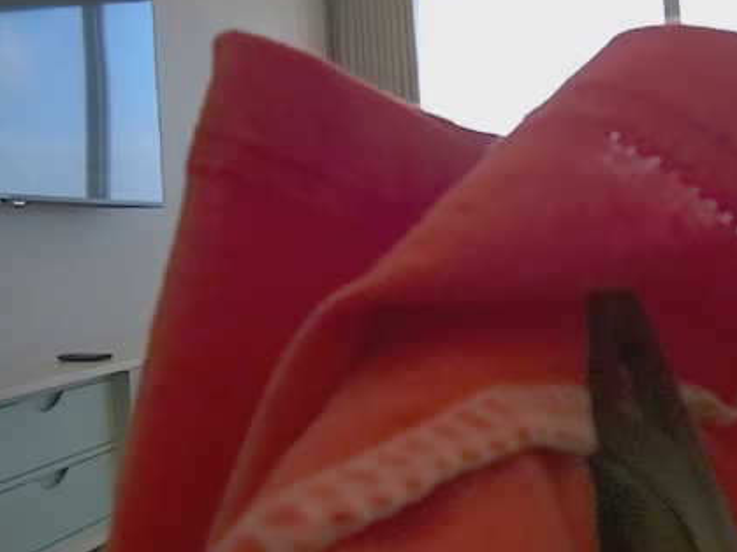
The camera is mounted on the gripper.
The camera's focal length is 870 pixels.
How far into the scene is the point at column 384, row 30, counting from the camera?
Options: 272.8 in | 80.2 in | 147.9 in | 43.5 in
147.9 in
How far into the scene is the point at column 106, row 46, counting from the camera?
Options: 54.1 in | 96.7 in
96.7 in
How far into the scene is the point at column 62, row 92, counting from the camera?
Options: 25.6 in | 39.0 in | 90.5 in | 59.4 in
90.5 in
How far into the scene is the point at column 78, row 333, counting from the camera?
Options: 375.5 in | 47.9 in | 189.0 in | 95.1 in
95.1 in
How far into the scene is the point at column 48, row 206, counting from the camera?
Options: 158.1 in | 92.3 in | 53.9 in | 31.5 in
92.3 in
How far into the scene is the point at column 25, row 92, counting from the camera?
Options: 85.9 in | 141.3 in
85.9 in
